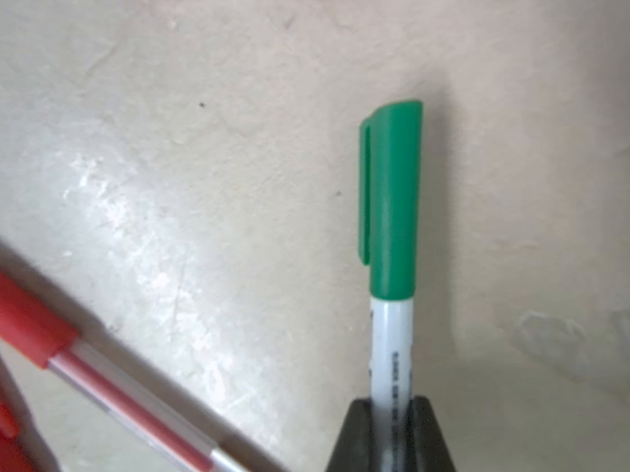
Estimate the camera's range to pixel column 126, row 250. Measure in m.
Around 0.117 m.
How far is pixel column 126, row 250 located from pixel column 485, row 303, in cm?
approx 10.0 cm
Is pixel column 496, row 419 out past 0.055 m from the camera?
yes
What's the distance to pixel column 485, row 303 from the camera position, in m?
Close to 0.102 m.
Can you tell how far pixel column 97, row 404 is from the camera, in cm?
Roughly 12.1 cm.
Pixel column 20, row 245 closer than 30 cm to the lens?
yes
